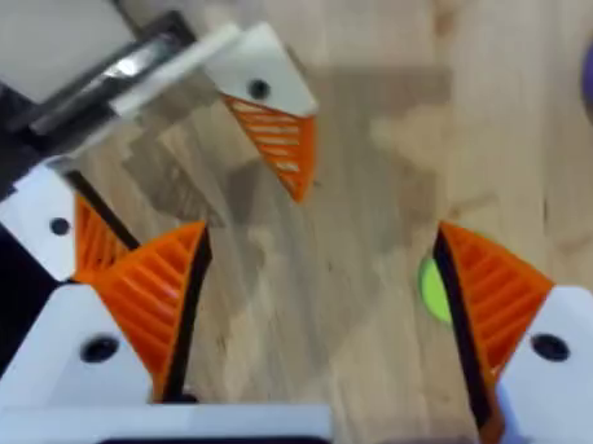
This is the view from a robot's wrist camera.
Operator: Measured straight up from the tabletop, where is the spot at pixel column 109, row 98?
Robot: Approx. 19 centimeters
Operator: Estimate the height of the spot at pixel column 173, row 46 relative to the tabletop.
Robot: Approx. 19 centimeters
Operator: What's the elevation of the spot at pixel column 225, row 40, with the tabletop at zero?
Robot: Approx. 19 centimeters
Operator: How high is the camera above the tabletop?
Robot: Approx. 43 centimeters
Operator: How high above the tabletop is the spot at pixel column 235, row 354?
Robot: Approx. 0 centimeters
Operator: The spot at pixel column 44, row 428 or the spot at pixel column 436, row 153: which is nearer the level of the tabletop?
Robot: The spot at pixel column 436, row 153
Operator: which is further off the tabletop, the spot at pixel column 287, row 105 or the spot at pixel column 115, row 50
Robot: The spot at pixel column 115, row 50
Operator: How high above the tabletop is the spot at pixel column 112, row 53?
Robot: Approx. 20 centimeters
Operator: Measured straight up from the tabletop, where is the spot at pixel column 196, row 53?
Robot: Approx. 19 centimeters
